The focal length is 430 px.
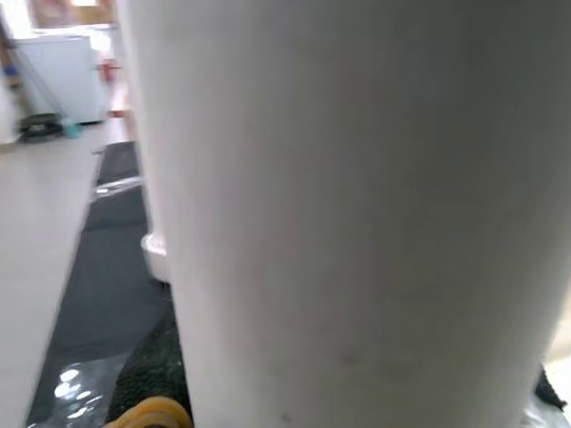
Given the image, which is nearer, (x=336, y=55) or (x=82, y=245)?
(x=336, y=55)

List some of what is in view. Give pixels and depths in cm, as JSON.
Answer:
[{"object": "leg", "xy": [351, 212], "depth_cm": 4.5}]

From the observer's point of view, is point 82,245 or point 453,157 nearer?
point 453,157

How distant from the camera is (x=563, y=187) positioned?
0.05 metres

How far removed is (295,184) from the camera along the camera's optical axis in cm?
4.5

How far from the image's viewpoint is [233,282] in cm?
5.3

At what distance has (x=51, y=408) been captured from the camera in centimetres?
25.4

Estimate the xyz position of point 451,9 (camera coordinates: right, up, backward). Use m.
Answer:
(0.014, 0.018, -0.037)

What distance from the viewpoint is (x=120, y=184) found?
52.9 centimetres

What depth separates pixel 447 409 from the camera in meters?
0.06

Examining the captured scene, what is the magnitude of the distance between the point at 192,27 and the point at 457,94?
27 millimetres

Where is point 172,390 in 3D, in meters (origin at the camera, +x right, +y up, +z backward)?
(-0.018, -0.028, -0.064)

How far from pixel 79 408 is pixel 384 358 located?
0.886 feet

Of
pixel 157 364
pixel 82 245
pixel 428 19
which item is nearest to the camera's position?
pixel 428 19

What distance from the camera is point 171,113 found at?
1.91 inches

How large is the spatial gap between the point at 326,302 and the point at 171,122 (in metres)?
0.03

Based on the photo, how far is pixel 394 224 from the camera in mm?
44
